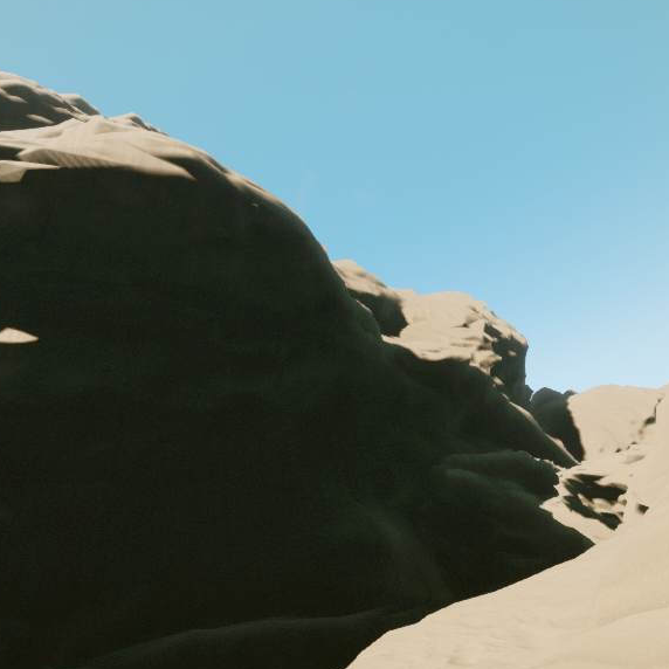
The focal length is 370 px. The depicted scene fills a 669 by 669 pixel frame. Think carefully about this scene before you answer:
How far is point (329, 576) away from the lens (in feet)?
58.4

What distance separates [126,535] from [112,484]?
87.6 inches

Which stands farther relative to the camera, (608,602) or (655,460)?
(655,460)

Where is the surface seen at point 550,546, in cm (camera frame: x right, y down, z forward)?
(1296, 1280, 2299)

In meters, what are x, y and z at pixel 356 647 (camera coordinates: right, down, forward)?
(1.08, 16.00, 19.03)

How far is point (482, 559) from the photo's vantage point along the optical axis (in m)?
24.6

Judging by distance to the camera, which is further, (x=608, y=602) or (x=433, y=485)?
(x=433, y=485)

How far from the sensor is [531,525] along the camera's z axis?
2386cm

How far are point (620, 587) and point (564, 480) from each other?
16.1 metres

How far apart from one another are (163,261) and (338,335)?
1403cm

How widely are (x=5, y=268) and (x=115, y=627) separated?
1587 cm

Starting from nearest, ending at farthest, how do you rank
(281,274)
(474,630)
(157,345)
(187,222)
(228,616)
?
(474,630), (228,616), (157,345), (187,222), (281,274)

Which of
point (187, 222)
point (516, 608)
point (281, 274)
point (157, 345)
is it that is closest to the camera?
point (516, 608)

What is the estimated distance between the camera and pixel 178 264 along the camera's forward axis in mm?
23196

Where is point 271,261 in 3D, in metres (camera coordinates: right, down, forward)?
(-4.82, -5.57, 28.46)

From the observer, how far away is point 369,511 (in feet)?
74.4

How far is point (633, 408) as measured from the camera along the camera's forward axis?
169 ft

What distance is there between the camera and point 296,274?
98.6ft

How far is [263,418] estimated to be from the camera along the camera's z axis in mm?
23158

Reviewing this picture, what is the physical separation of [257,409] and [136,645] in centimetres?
1223

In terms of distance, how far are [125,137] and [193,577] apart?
25.5 meters

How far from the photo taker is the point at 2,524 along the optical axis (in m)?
14.6

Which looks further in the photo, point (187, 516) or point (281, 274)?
point (281, 274)
